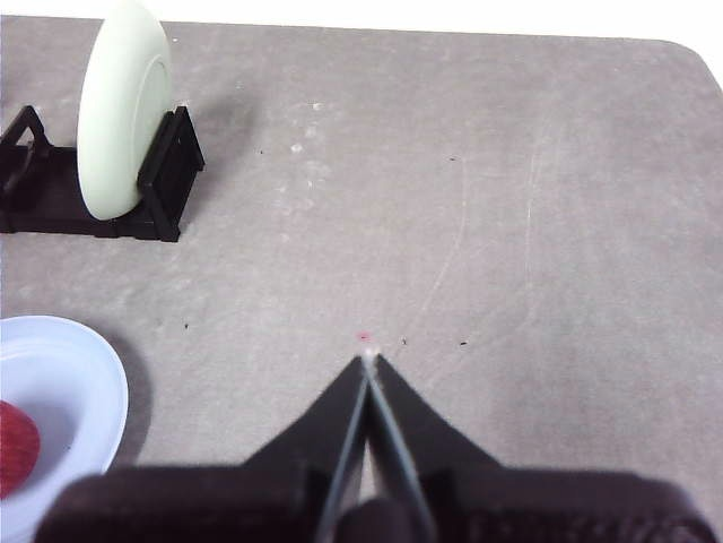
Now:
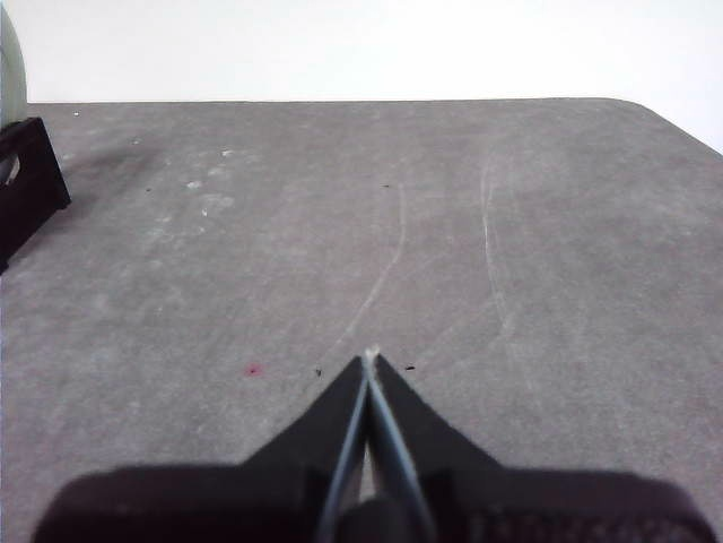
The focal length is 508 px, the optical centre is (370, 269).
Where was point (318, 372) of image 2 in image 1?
[404, 342]
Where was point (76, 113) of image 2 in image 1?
[175, 39]
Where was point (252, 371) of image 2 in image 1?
[363, 337]
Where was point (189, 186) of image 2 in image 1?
[293, 149]
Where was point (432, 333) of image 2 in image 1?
[479, 315]
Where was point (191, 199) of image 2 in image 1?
[297, 166]
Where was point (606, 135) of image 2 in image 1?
[653, 100]
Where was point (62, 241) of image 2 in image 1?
[211, 208]
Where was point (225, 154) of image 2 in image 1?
[315, 108]
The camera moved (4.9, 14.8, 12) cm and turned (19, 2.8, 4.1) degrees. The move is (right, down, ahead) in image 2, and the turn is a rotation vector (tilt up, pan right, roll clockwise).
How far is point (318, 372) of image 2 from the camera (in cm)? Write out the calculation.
Same point in image 1: (404, 342)
Lens distortion: small
Without the rotation = (404, 342) rotated by (-19, -2.8, -4.1) degrees = (394, 527)
Parallax in y = 527 - 372 = 155 px
Pixels from centre = 527 - 269 = 258 px
Depth = (focal length · move down - pixels from centre · move ahead) / parallax = (508 · 14.8 - 258 · 12) / 155 = (7518.4 - 3096) / 155 = 4422.4 / 155 = 28.5 cm
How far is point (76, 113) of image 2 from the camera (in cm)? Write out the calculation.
Same point in image 1: (175, 39)
Lens distortion: small
Without the rotation = (175, 39) rotated by (-19, -2.8, -4.1) degrees = (154, 233)
Parallax in y = 233 - 113 = 120 px
Pixels from centre = 233 - 269 = -36 px
Depth = (focal length · move down - pixels from centre · move ahead) / parallax = (508 · 14.8 - (-36) · 12) / 120 = (7518.4 - (-432)) / 120 = 7950.4 / 120 = 66.3 cm
